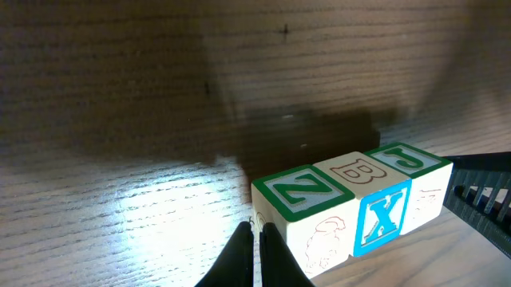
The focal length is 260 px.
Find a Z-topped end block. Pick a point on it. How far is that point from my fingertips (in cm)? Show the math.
Where the fingertips would meet: at (254, 235), depth ≈ 9.5 cm
Z-topped end block: at (302, 202), depth ≈ 9.2 cm
Forward = object depth - fingertip depth = 9.2 - 9.5 = -0.3 cm
Right of the fingertips ≈ 1.7 cm
Down from the fingertips ≈ -1.3 cm
Total distance = √(forward² + right² + down²) = √((-0.3)² + 1.7² + (-1.3)²) = 2.2 cm
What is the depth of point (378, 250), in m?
0.181
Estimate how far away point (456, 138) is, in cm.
16.8
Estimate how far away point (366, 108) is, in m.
0.132
